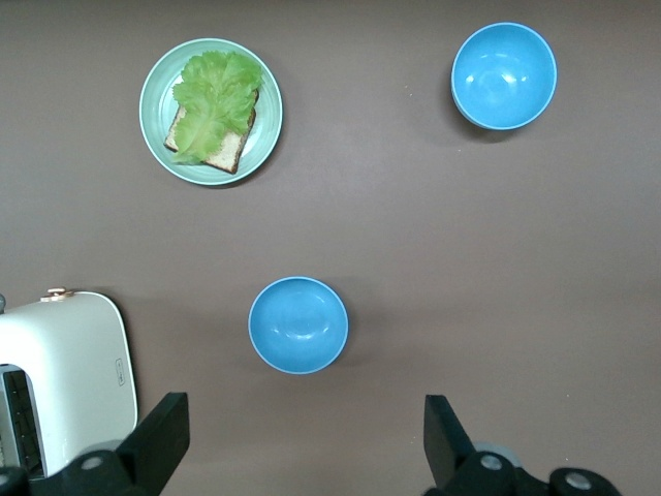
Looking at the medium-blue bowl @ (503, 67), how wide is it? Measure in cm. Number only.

13.1

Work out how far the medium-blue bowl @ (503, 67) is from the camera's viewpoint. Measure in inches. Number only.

21.5

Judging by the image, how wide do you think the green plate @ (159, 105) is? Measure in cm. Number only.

19.7

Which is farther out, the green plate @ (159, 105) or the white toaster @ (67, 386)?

green plate

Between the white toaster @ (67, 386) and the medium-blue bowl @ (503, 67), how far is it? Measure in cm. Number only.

68.5

